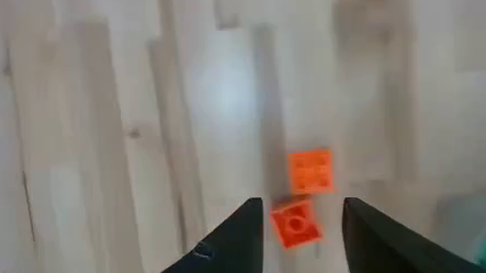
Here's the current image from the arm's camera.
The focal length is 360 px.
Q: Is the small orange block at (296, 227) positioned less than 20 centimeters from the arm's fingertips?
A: yep
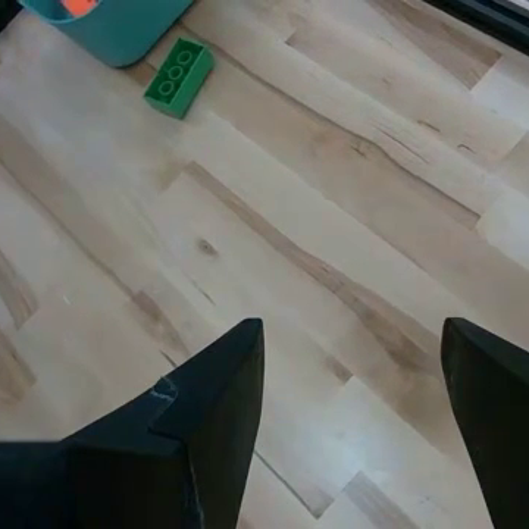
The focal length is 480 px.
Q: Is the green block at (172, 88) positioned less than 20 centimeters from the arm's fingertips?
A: nope
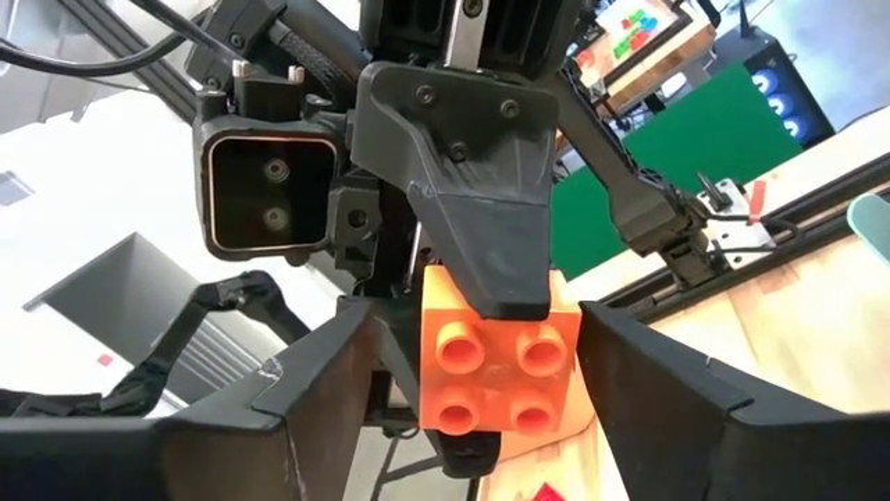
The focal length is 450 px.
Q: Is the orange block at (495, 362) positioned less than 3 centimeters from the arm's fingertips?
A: yep
